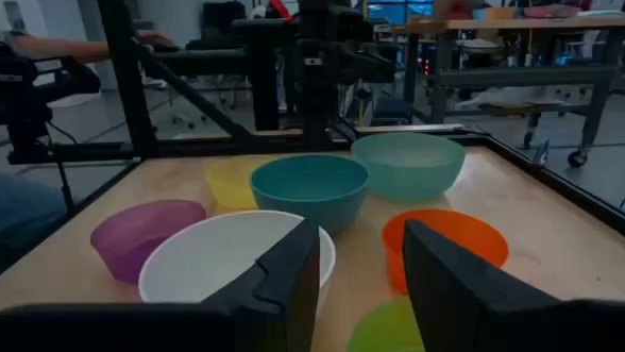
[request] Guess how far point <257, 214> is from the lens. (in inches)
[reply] Around 14 in
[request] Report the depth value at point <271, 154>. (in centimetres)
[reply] Around 73 cm
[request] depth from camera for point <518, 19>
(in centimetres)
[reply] Around 199 cm
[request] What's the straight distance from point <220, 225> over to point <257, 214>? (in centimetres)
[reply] Around 4 cm
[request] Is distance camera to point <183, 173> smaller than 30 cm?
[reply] No
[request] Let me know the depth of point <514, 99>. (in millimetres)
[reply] Around 2556 mm
